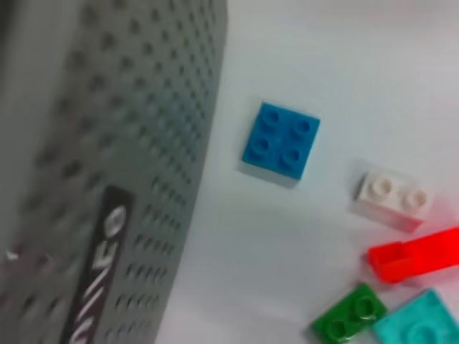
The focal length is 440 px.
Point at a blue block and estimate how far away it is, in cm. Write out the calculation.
Position in the image: (280, 141)
Endpoints: (270, 170), (291, 110)
Size in the image = √((291 - 270)² + (170 - 110)²) = 64 px
True size ≈ 3.2 cm
Distance from the camera = focal length × true size / size in the image = 440 × 3.2 / 64 = 22.0 cm
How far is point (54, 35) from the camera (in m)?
0.076
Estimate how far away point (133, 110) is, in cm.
11.9
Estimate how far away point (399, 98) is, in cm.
22.4
